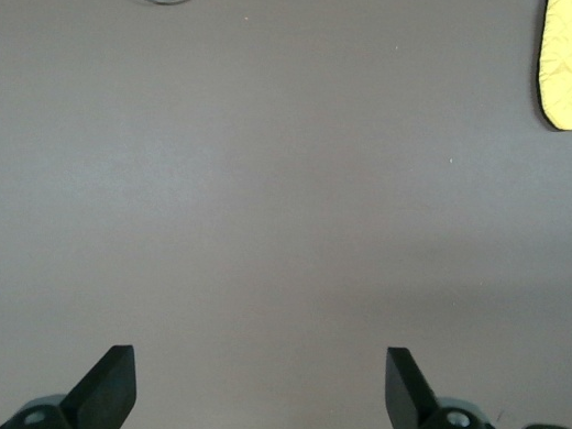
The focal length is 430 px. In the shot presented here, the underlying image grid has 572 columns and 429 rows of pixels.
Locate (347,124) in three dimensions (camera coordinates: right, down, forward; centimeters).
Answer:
(8.7, -12.8, 60.7)

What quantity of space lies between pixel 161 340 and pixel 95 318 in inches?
3.94

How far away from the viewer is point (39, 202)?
23.98 inches

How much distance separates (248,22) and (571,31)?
0.460 meters

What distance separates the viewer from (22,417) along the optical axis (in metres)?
0.104

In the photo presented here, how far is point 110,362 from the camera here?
0.135 metres

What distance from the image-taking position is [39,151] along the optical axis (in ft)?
1.996

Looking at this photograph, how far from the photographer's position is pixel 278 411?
612mm

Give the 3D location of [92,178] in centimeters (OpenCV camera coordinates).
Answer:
(-27.6, -5.1, 60.9)

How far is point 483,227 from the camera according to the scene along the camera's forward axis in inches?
23.99

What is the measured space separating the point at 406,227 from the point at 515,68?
278 millimetres

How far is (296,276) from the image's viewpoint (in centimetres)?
60.9

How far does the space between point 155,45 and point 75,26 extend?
11.9 centimetres

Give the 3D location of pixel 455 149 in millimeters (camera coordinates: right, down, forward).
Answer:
(244, -94, 608)

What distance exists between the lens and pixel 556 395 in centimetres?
61.3

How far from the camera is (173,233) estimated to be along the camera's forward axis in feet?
1.998

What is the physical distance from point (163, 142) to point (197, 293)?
0.724 ft

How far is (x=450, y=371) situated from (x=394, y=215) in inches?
9.44
